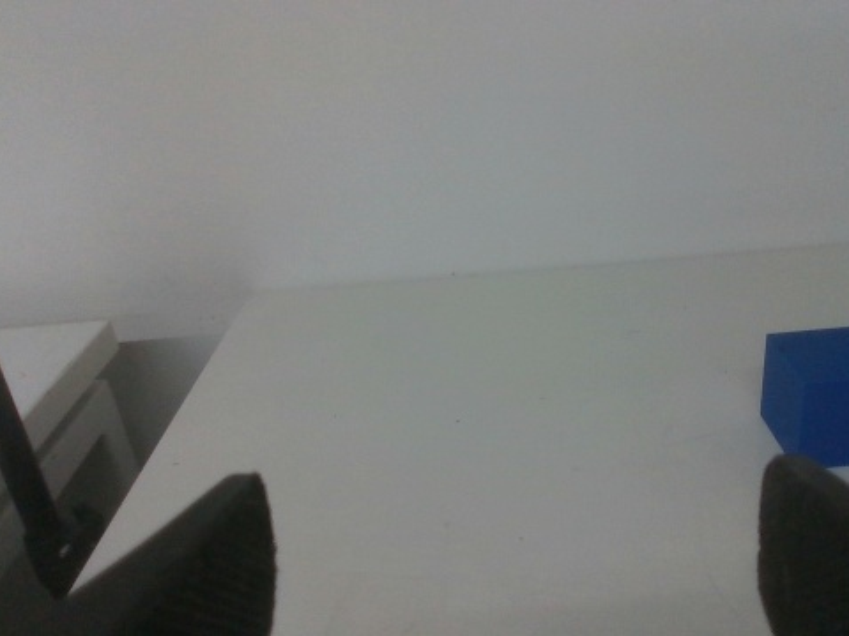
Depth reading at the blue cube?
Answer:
0.375 meters
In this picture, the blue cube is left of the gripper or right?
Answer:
right
